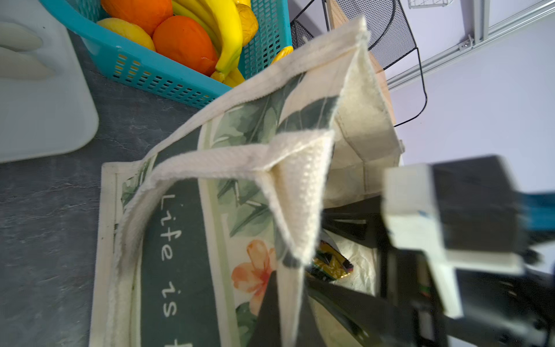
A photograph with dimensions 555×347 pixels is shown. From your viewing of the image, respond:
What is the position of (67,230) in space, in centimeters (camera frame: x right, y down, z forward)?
(-19.7, 5.2, 17.9)

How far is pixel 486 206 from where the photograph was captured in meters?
0.071

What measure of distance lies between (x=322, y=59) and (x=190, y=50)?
0.713ft

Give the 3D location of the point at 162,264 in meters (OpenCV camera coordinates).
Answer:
(-0.086, 0.063, 0.141)

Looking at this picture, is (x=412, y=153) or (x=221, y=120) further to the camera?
(x=412, y=153)

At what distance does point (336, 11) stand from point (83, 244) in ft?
1.506

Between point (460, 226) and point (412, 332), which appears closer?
point (460, 226)

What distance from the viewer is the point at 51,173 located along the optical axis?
18.0cm

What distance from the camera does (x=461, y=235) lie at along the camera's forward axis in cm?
8.1

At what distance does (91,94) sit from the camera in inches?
8.37

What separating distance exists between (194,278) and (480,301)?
18.2 cm

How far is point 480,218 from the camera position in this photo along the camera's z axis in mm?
73

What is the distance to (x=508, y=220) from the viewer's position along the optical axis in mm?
71

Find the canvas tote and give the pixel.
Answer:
[299,185]

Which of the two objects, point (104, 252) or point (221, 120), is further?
point (104, 252)

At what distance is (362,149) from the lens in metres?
0.142

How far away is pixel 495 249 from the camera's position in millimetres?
80

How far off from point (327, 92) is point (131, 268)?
0.194m
